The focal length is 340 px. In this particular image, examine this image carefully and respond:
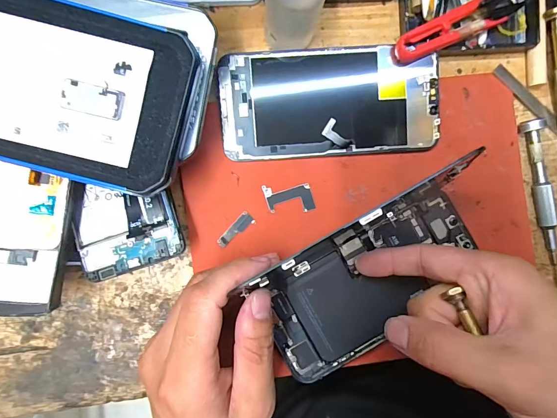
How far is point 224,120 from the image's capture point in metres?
0.246

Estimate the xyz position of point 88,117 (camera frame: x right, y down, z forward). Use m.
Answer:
(-0.109, -0.052, 0.196)

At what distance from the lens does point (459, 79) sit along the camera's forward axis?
259 millimetres

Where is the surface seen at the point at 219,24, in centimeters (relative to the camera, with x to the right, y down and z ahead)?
(-4.3, -13.6, 25.2)

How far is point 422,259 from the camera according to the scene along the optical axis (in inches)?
8.31

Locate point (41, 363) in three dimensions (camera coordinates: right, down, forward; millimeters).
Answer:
(-171, 112, 246)

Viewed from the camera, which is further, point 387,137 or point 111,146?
point 387,137

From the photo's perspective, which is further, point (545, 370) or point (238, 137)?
point (238, 137)

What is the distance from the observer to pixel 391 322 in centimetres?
19.7

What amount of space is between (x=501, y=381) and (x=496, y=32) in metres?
0.244

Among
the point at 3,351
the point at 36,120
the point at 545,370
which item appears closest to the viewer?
the point at 545,370

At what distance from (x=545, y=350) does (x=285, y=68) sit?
0.221 m

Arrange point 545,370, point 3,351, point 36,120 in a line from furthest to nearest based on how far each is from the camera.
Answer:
point 3,351
point 36,120
point 545,370

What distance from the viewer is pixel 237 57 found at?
239 millimetres

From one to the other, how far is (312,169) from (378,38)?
113mm

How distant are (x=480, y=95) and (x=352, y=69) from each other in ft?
0.336

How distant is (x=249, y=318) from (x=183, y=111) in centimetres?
12.4

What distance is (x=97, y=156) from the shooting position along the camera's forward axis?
0.638 feet

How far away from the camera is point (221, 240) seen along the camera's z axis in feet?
0.808

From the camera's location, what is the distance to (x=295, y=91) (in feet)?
0.801

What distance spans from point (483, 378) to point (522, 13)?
0.859 ft

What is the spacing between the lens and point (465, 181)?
0.258m

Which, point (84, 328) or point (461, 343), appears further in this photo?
point (84, 328)
